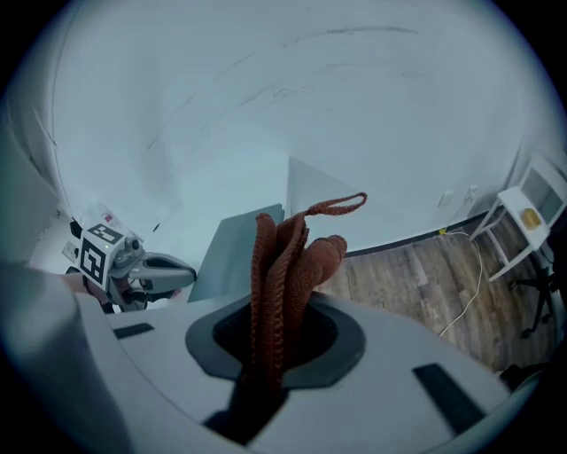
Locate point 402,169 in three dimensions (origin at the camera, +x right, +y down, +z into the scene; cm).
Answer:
(46.4, -20.9, 39.5)

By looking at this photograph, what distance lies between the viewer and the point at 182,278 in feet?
0.56

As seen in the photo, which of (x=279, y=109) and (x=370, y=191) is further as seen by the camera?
(x=370, y=191)

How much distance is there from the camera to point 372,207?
54.9 centimetres

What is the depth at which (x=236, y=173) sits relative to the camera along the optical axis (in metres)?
0.48

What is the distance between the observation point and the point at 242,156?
427mm

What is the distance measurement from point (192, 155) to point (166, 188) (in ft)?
0.92

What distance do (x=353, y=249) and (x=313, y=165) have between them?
62.4cm

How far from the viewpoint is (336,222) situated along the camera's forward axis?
2.070 ft

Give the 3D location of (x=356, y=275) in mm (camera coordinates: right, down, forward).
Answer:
(476, 333, 770)

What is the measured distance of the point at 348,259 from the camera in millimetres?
840

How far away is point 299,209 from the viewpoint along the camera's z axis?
589 millimetres

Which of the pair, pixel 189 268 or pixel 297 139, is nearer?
pixel 189 268

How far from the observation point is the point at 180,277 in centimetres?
16.8

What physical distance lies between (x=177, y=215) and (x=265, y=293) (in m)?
0.70

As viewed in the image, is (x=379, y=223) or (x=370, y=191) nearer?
(x=370, y=191)

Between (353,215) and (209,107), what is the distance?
710 mm

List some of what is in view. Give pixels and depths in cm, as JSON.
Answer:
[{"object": "notebook", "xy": [235, 249], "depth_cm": 21.4}, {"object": "cloth", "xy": [285, 262], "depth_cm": 7.8}]
